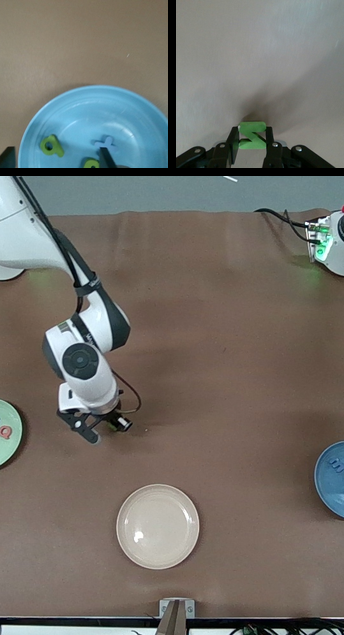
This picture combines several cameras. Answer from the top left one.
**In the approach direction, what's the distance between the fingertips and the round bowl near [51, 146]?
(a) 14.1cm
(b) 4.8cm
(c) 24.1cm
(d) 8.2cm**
(b) 4.8cm

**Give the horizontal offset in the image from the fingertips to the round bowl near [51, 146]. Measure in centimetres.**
Left: 1.0cm.

